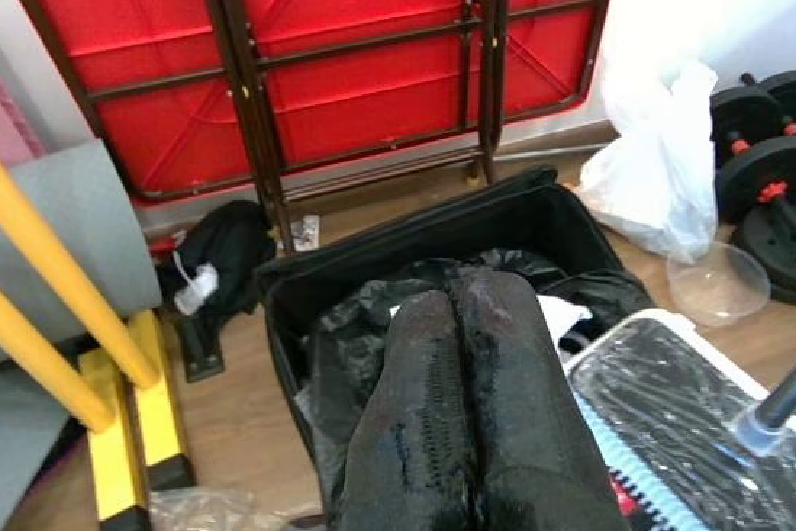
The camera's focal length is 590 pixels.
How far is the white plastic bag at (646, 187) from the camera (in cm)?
113.9
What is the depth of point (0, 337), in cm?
70.5
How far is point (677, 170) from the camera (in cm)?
109.6
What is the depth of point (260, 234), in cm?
112.9
